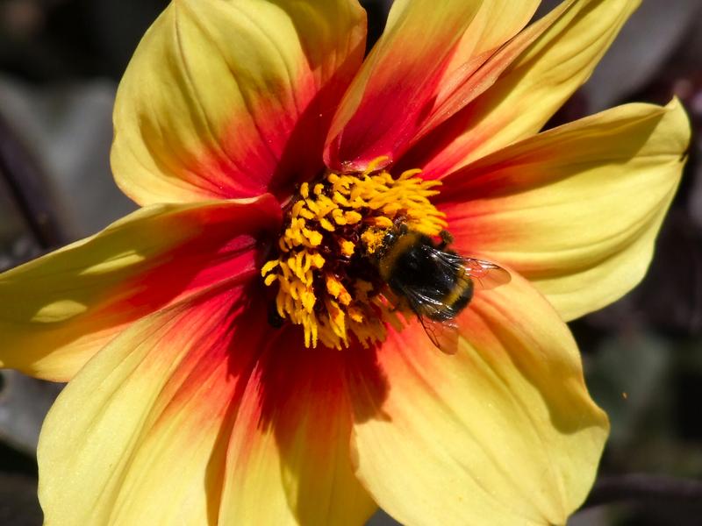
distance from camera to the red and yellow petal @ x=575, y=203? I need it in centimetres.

~25.0 centimetres

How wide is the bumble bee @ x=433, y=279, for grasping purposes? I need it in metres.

~0.010 metres

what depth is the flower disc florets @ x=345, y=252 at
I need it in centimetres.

~24.0 centimetres

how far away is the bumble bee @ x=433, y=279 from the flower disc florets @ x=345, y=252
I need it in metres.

~0.013 metres

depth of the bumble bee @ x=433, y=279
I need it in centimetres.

~23.7 centimetres

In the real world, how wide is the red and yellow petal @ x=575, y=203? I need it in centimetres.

~2.6 centimetres

